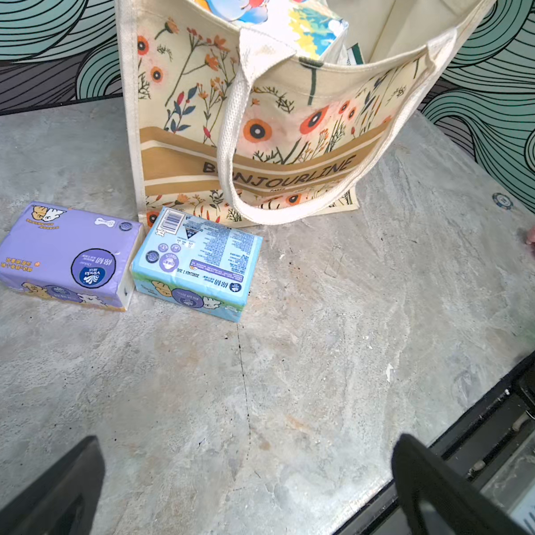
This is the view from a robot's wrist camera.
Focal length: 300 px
**Question:** In standard pixel coordinates, does the purple plastic-wrapped tissue pack at pixel (64, 255) have a larger x-coordinate than the light blue pack at pixel (195, 259)?
**Answer:** no

**Question:** If this image had been mistakenly mirrored left-to-right, on which side of the light blue pack at pixel (195, 259) would the purple plastic-wrapped tissue pack at pixel (64, 255) appear, left or right?
**Answer:** right

